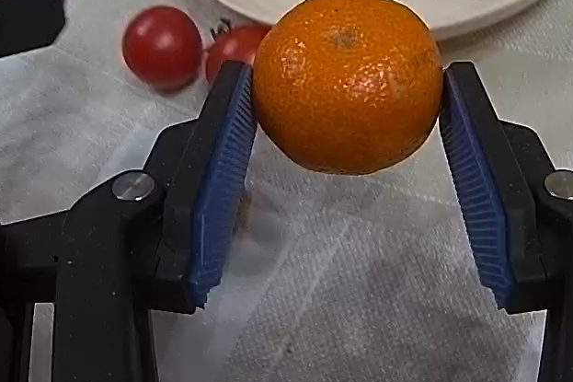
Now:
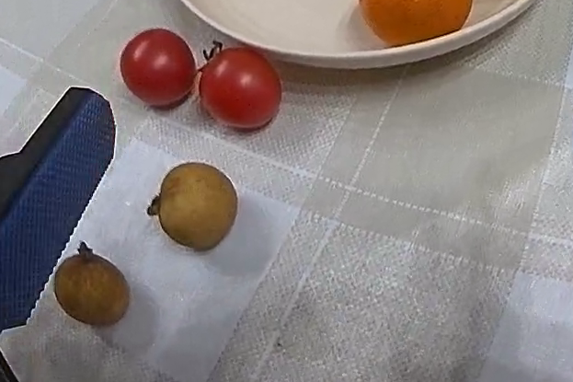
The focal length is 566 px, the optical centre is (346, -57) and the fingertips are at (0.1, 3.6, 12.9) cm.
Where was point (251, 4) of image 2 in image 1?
out of view
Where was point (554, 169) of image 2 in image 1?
out of view
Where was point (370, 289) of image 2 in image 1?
[389, 291]
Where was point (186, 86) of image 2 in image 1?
[192, 67]
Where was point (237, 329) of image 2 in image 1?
[244, 335]
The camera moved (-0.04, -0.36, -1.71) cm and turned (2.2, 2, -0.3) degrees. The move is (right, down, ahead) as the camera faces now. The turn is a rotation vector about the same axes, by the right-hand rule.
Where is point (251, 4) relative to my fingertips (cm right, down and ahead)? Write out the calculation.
In image 1: out of view, so can't triangulate
Depth ≈ 24.9 cm
Right of the camera = (x - centre x) * depth / focal length = (251 - 346) * 24.9 / 566 = -4.2 cm
Down from the camera = (y - centre y) * depth / focal length = (4 - (-57)) * 24.9 / 566 = 2.7 cm
Offset = (right, down, depth) - fingertips = (-4.2, 2.7, 24.9) - (0.1, 3.6, 12.9) = (-4.3, -0.9, 12.0) cm
Between the fingers? no
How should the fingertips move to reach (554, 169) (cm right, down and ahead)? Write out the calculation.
In image 1: out of view, so can't triangulate
Depth ≈ 17.0 cm
Right of the camera ≈ 7.0 cm
Down from the camera ≈ 7.6 cm
Offset = (right, down, depth) - fingertips = (7.0, 7.6, 17.0) - (0.1, 3.6, 12.9) = (6.9, 4.0, 4.1) cm
Between the fingers? no
